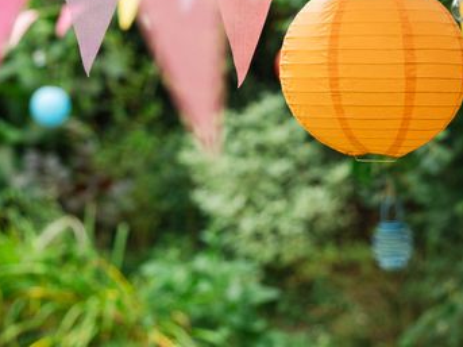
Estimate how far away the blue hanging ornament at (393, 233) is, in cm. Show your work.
Edge pixels: (393, 196), (392, 271)
Actual size ≈ 32.1 cm
Size in the image = √((393 - 392)² + (271 - 196)²) = 75 px
Focal length ≈ 1100 px
Depth = focal length · actual size / size in the image = 1100 · 32.1 / 75 = 470.8 cm
